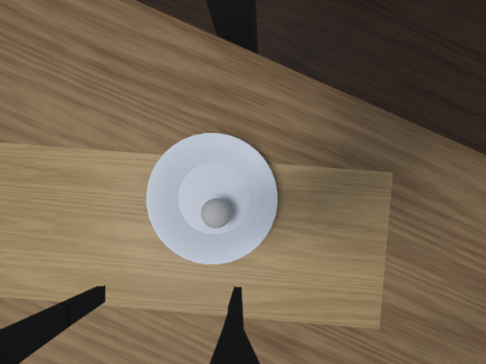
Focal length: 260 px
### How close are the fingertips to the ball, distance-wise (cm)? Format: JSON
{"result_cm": 17.7}

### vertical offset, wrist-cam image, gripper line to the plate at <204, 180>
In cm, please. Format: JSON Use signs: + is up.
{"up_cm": 7.7}

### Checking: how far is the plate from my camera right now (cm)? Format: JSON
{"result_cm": 36.6}

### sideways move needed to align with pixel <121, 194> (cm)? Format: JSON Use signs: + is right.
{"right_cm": -14.8}

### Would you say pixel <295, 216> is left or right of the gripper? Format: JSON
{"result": "right"}

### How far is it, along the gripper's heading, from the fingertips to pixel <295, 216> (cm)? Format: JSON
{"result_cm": 21.7}

